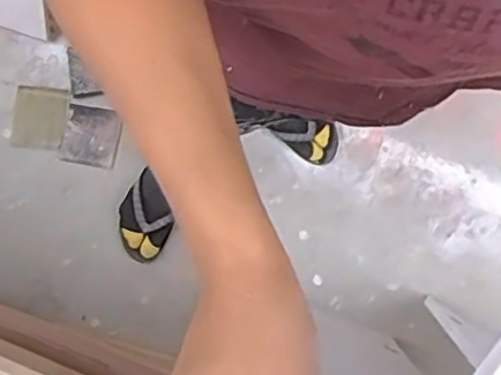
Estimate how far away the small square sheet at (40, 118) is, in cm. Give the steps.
Edge pixels: (44, 87), (36, 149)
True size ≈ 13.4 cm
Size in pixels = √((44 − 36)² + (149 − 87)²) = 63 px
Focal length ≈ 670 px
Depth = focal length × true size / size in pixels = 670 × 13.4 / 63 = 142.5 cm
